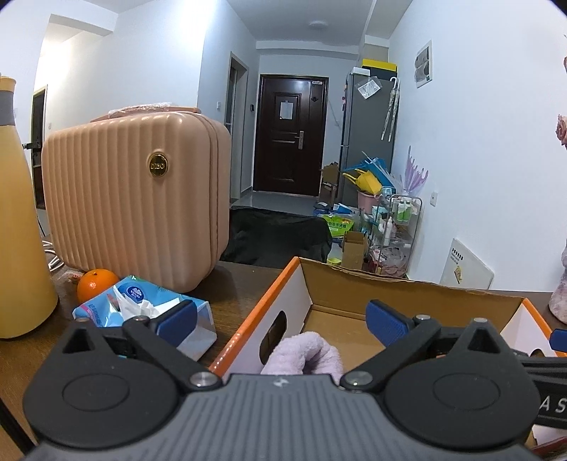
the orange-edged cardboard box at (408, 294) camera range: 294 millimeters
the orange-edged cardboard box at (408, 294) / the brown table at (234, 284) distance: 243 millimeters
nearer item, point (228, 344) vs the brown table at (234, 284): point (228, 344)
